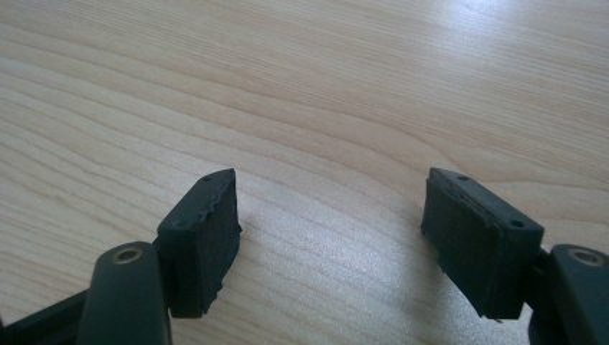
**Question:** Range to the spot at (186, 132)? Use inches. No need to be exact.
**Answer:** 5

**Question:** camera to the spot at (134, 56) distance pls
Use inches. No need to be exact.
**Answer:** 6

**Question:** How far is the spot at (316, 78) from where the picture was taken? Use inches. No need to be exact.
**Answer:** 6

